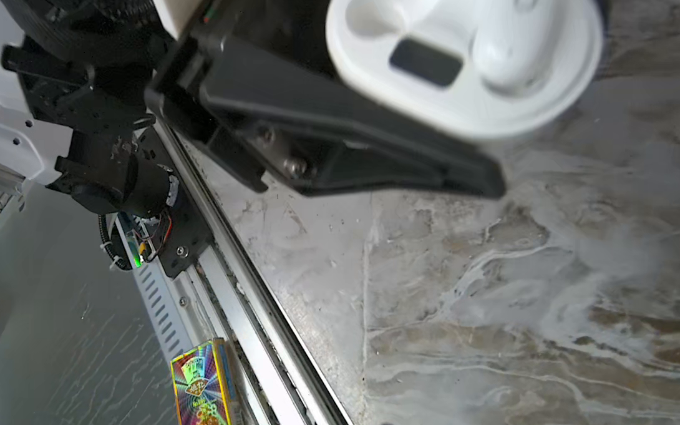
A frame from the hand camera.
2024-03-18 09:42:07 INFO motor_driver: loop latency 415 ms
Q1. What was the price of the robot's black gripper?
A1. Can't tell from the photo.

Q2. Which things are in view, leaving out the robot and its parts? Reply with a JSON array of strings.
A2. ["white earbud case", "white earbud", "shiny rainbow-coloured box", "metal rail", "marbled surface"]

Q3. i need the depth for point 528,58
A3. Roughly 9.6 cm

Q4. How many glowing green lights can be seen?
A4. There is one glowing green light.

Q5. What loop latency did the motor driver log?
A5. The motor driver logged a loop latency of 415 ms.

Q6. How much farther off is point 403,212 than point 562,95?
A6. Roughly 27.0 cm

